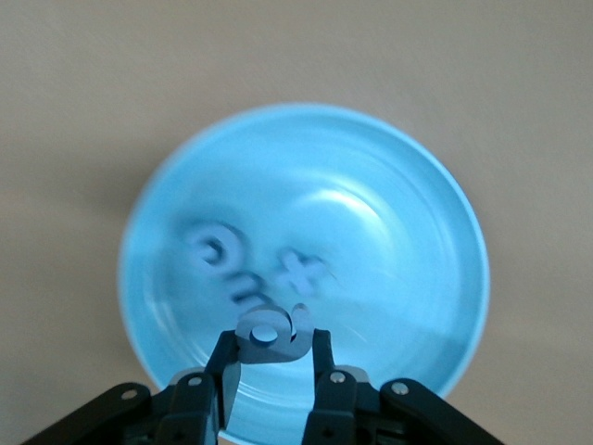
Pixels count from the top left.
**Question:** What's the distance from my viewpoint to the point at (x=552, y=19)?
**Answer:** Around 189 millimetres.

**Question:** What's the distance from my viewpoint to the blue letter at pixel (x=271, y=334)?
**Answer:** Around 147 millimetres.

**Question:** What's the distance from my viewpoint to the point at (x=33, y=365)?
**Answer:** Around 223 millimetres.

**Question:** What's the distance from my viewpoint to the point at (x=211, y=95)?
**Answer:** Around 198 millimetres.

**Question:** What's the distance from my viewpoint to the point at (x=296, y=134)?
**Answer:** Around 188 millimetres.

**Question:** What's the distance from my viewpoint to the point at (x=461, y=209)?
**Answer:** Around 182 millimetres.

